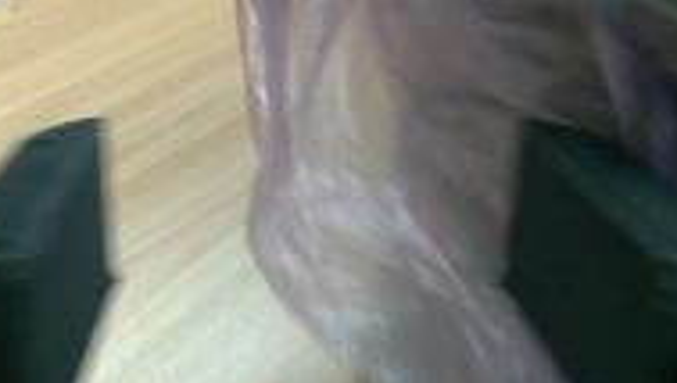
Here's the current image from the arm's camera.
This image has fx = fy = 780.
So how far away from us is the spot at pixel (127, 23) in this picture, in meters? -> 0.368
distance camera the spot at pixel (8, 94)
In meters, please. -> 0.324
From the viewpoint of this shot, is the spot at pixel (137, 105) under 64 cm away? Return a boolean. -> True
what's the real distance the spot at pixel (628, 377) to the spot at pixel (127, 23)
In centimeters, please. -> 33.5
